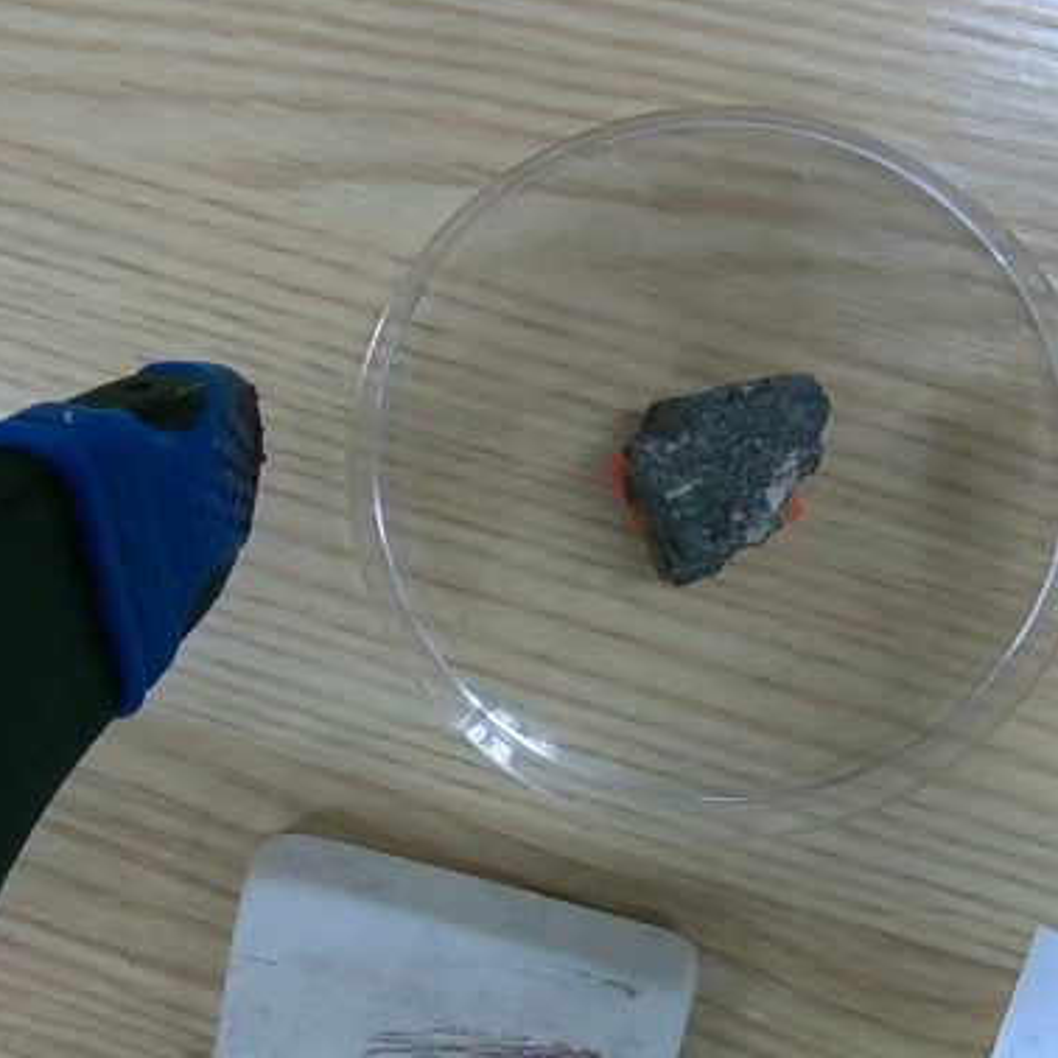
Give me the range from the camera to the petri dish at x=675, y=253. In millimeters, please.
143 mm
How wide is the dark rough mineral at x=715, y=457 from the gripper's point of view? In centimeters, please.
2.5 cm
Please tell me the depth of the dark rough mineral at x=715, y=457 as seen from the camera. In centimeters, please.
13.6 cm
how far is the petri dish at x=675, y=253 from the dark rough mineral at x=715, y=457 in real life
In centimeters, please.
2.7 cm
